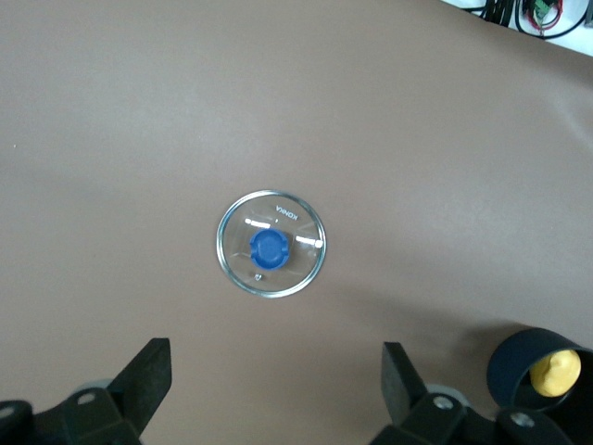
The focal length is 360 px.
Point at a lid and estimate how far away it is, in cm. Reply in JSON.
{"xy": [272, 244], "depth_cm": 52.1}
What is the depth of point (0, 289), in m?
0.58
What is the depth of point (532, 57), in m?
0.55
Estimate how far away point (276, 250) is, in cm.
52.2
